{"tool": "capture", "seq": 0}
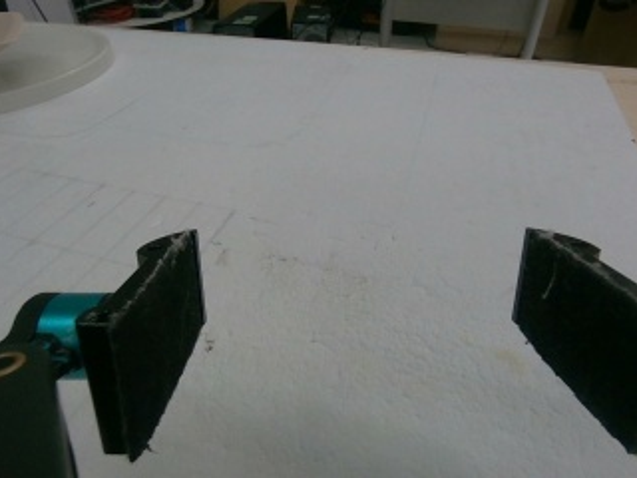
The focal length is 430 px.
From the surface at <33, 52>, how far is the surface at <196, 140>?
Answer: 23.0 cm
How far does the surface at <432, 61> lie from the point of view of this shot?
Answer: 37.2 cm
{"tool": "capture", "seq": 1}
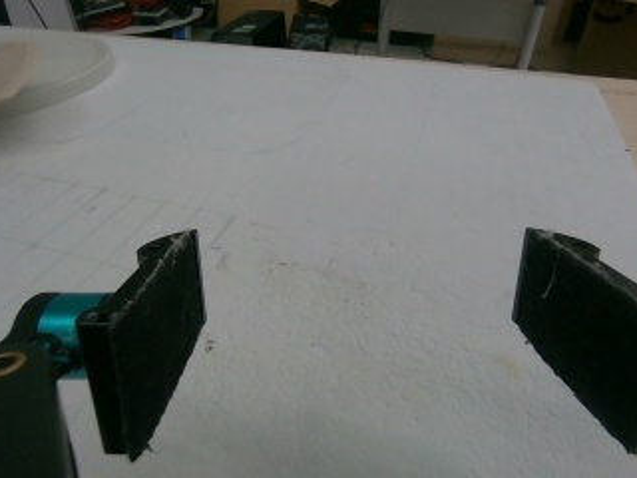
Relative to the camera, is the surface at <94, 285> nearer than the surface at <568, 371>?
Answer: no
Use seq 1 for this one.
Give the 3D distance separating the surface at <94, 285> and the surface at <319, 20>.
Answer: 189.1 cm
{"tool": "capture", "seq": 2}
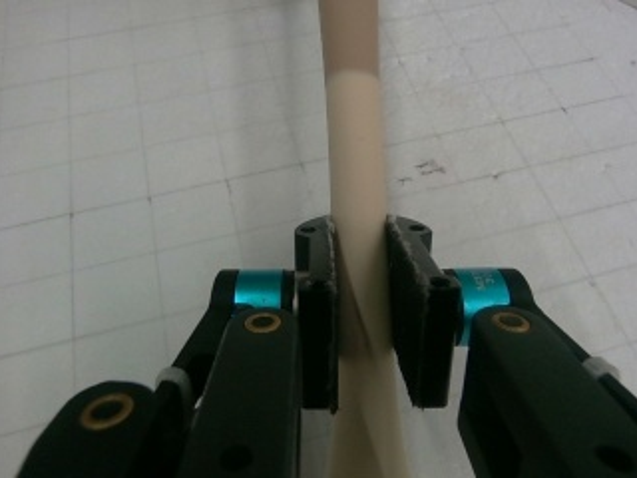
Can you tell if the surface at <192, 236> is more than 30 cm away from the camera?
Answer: no
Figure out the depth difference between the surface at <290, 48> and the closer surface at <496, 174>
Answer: 2.4 cm
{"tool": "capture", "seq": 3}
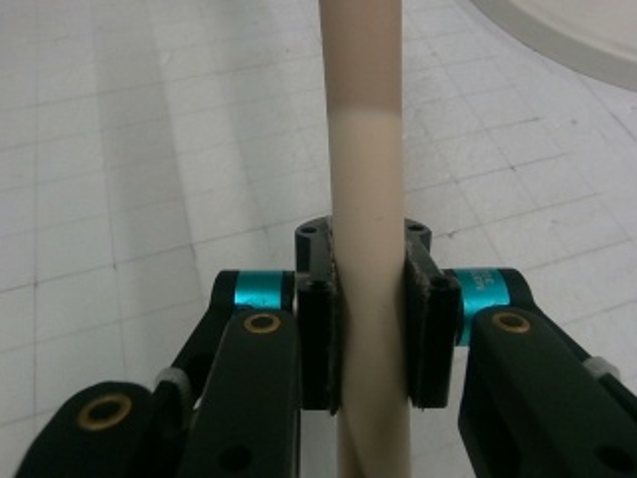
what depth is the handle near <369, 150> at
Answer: 7.4 cm
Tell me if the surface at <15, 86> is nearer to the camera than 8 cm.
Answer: no
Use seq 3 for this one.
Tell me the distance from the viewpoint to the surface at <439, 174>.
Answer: 16.1 cm
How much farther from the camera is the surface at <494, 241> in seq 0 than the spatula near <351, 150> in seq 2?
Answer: 9.9 cm
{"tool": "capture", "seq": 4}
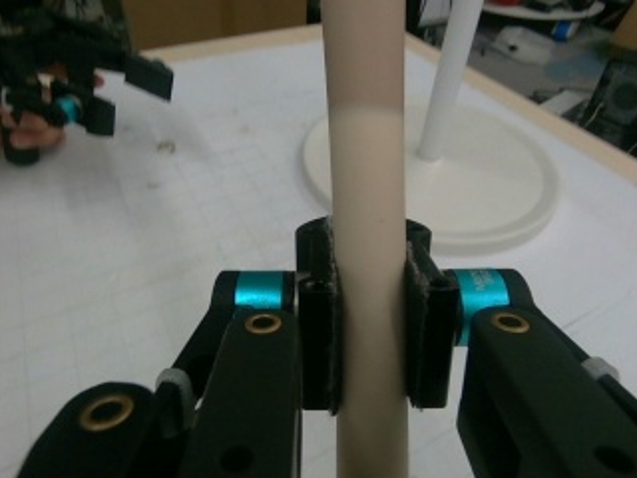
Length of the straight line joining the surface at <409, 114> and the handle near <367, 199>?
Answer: 36.6 cm
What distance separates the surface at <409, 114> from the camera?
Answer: 41.4 cm
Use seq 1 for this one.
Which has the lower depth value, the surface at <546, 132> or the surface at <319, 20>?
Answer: the surface at <546, 132>
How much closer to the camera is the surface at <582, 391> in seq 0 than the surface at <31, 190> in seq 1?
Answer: 15.2 cm
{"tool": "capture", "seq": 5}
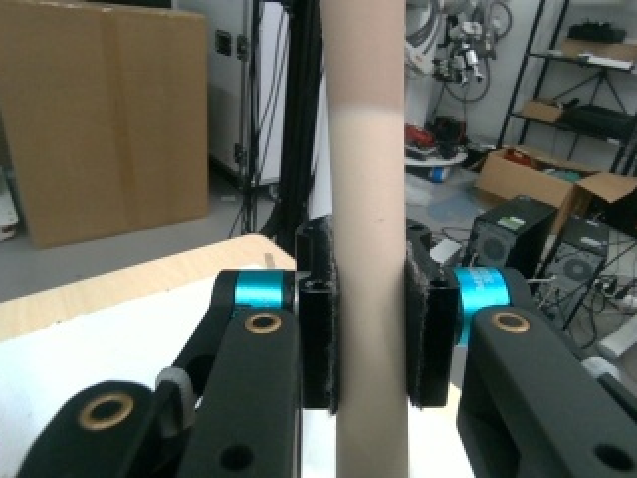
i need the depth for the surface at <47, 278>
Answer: 167.6 cm
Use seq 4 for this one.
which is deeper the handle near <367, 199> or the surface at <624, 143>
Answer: the surface at <624, 143>
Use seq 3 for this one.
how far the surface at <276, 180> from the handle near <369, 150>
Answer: 8.5 cm
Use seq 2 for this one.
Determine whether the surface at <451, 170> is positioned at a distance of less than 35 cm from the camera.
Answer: yes
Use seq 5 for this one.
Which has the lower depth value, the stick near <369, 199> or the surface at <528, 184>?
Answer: the stick near <369, 199>
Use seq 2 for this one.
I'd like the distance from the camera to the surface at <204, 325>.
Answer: 7.4 cm
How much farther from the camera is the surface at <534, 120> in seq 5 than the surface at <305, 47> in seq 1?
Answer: 119.6 cm
